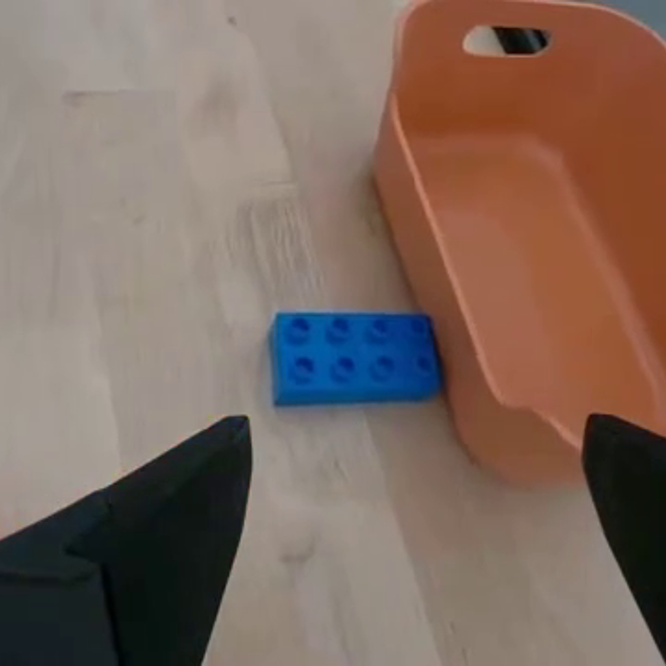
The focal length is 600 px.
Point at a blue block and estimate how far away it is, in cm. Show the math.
Position in the image: (352, 357)
Edge pixels: (272, 358), (437, 358)
Apparent span = 437 - 272 = 165 px
True span ≈ 6.4 cm
Depth = focal length · true span / apparent span = 600 · 6.4 / 165 = 23.3 cm
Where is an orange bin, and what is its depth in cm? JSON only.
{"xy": [620, 298], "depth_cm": 30.3}
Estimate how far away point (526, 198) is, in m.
0.315
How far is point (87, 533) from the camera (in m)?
0.064
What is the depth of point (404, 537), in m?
0.224
